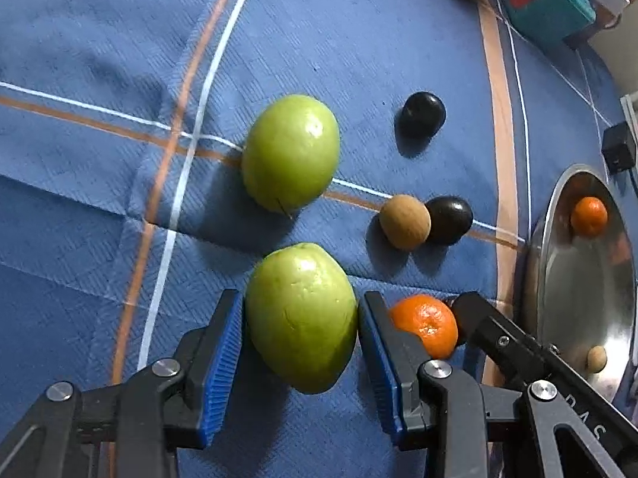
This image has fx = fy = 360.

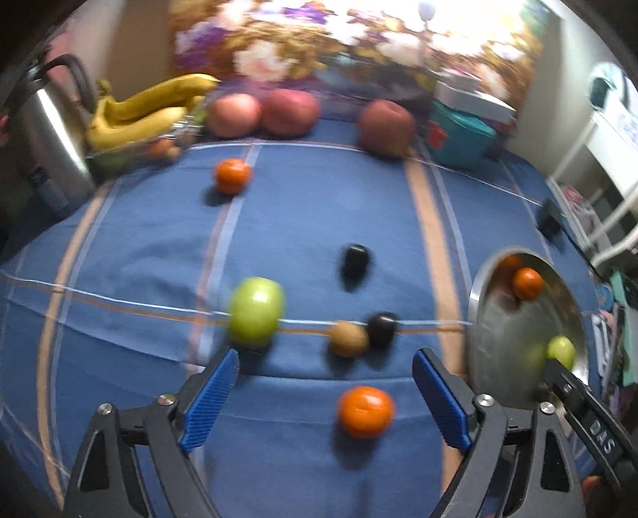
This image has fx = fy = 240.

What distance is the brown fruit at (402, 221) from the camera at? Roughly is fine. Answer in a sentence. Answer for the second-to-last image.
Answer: The distance between the lens and the brown fruit at (402, 221) is 7 in.
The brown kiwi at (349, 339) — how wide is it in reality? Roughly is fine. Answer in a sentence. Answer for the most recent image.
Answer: To fit around the brown kiwi at (349, 339), the fingers should spread 1 in.
